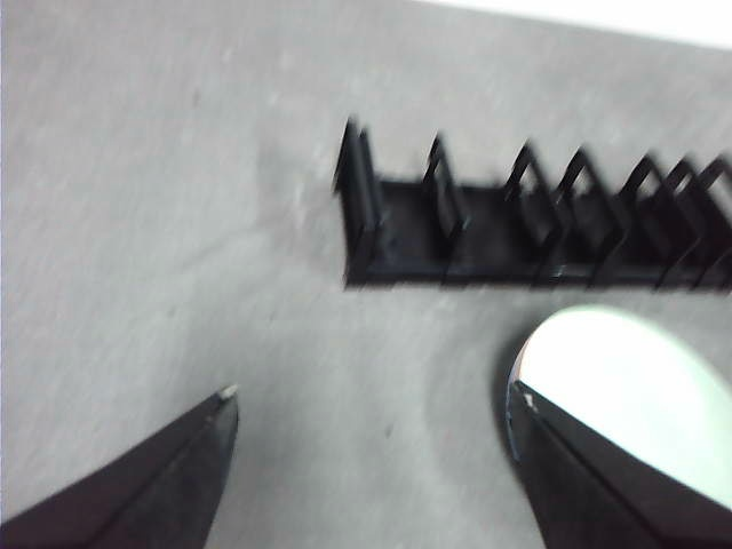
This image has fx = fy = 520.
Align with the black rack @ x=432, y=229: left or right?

Right.

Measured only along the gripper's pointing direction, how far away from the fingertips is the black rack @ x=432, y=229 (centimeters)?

About 36.0 cm.

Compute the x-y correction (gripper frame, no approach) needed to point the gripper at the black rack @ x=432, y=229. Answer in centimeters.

Right 5.3 cm / down 5.7 cm.

